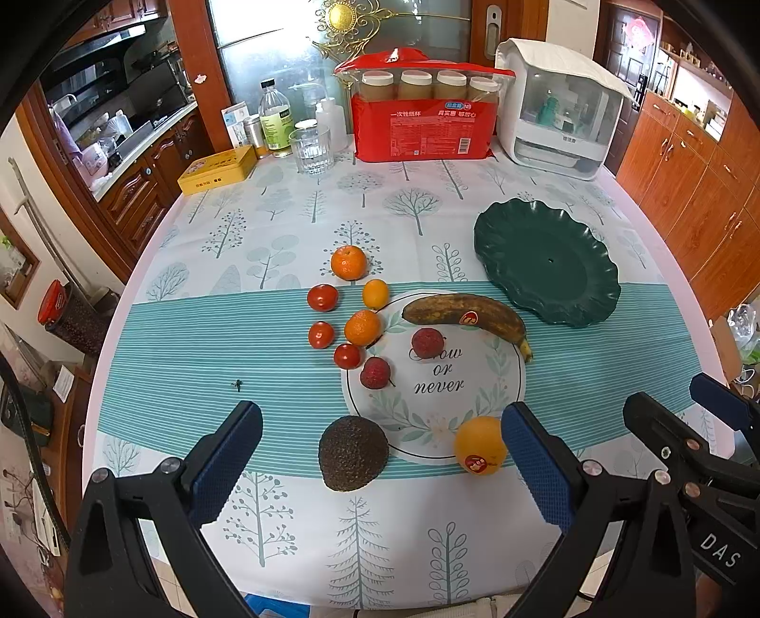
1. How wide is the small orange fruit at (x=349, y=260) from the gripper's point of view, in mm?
44 mm
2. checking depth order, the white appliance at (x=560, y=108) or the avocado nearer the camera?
The avocado.
